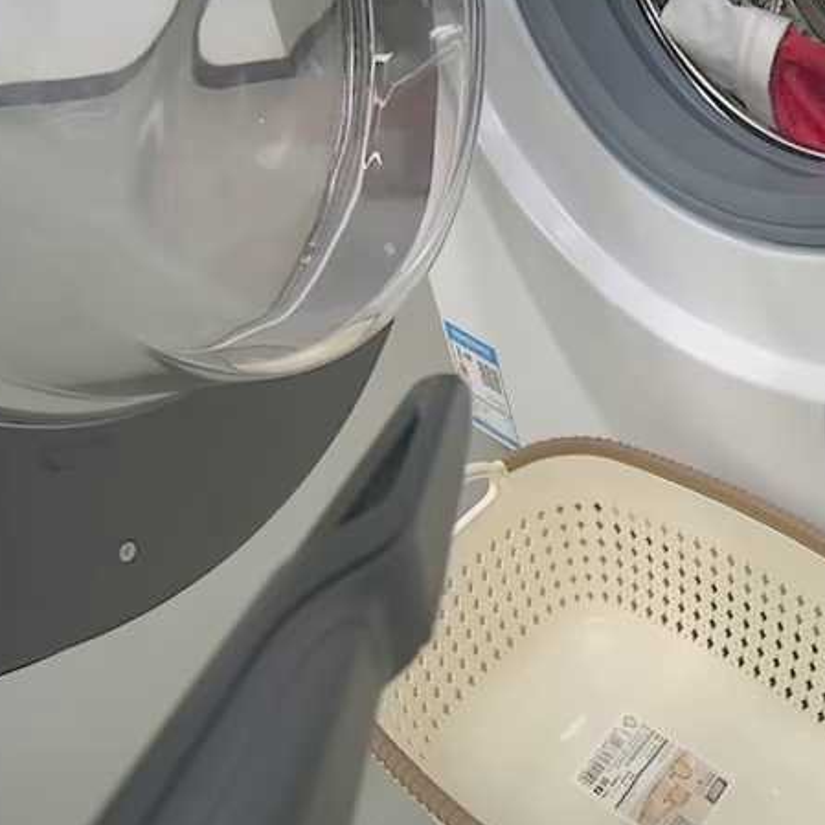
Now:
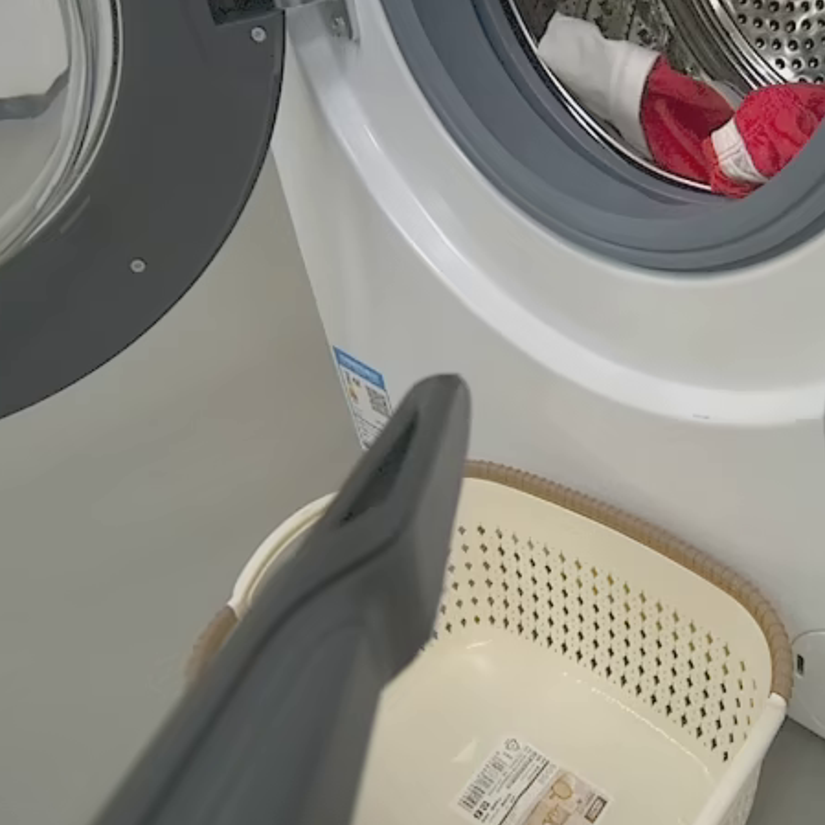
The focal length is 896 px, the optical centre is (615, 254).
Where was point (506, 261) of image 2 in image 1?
[628, 236]
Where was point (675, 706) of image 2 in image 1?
[797, 691]
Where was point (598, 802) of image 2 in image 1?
[718, 783]
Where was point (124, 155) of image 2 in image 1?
hidden
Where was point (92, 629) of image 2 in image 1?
[218, 592]
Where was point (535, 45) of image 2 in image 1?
[657, 13]
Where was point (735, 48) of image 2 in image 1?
out of view
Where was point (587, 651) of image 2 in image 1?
[705, 629]
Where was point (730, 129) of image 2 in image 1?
out of view
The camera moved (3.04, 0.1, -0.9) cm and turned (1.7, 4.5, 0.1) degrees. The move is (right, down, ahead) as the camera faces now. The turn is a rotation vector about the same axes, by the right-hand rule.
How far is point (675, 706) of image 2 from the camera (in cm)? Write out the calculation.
In image 1: (797, 691)
Lens distortion: small
Without the rotation = (797, 691) rotated by (-1.7, -4.5, -0.1) degrees = (728, 718)
Disparity in x = 728 - 675 = 53 px
Pixels from centre = 728 - 615 = 113 px
Depth = (focal length * move right - pixels from centre * move ahead) / disparity = (896 * 3.04 - 113 * (-0.9)) / 53 = (2723.84 - (-101.7)) / 53 = 2825.54 / 53 = 53.3 cm
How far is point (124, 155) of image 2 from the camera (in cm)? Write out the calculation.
In image 1: hidden, so can't triangulate
Depth ≈ 46.2 cm
